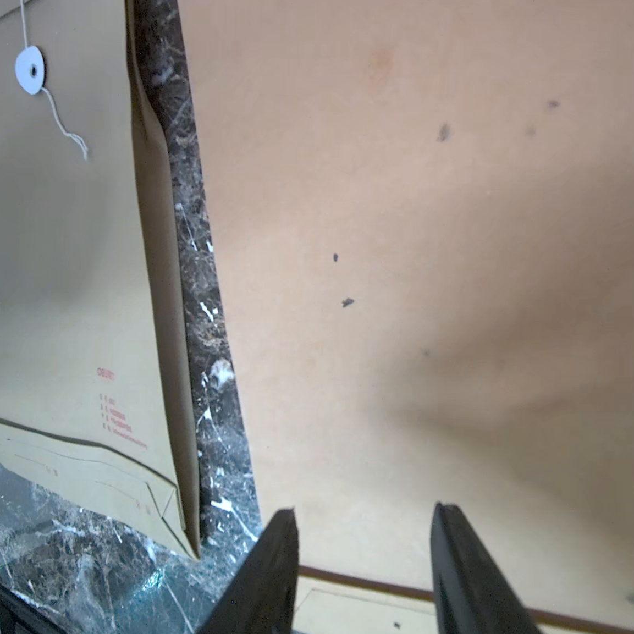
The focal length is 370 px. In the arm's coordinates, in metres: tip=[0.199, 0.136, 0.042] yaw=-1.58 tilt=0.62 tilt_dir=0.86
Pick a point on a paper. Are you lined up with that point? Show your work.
Paper: at (582, 184)
Where the gripper would land, going straight down: (416, 469)
Error right in the image: about 0.044 m
Error up in the image: about 0.082 m
Image right, in the arm's axes = (cos(yaw), sin(yaw)) = (cos(-1.58), sin(-1.58)) = (-0.009, -1.000)
Image up, in the arm's axes = (-sin(yaw), cos(yaw)) = (1.000, -0.009)
Move = error right * image right + error up * image up = 0.044 * (-0.009, -1.000) + 0.082 * (1.000, -0.009) = (0.082, -0.045) m
Goal = tip + move = (0.199, 0.136) + (0.082, -0.045) = (0.281, 0.091) m
Length of the move = sqrt(0.082^2 + (-0.045)^2) = 0.094 m
Lined up (within 0.02 m)? 0.094 >= 0.02, so no
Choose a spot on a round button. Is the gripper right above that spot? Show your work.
Round button: at (28, 60)
Where the gripper would land, going straight down: (416, 469)
Error right in the image: about -0.244 m
Error up in the image: about 0.180 m
Image right, in the arm's axes = (cos(yaw), sin(yaw)) = (cos(-1.58), sin(-1.58)) = (-0.009, -1.000)
Image up, in the arm's axes = (-sin(yaw), cos(yaw)) = (1.000, -0.009)
Move = error right * image right + error up * image up = -0.244 * (-0.009, -1.000) + 0.180 * (1.000, -0.009) = (0.182, 0.242) m
Goal = tip + move = (0.199, 0.136) + (0.182, 0.242) = (0.381, 0.378) m
Length of the move = sqrt(0.182^2 + 0.242^2) = 0.303 m
Lined up (within 0.02 m)? 0.303 >= 0.02, so no
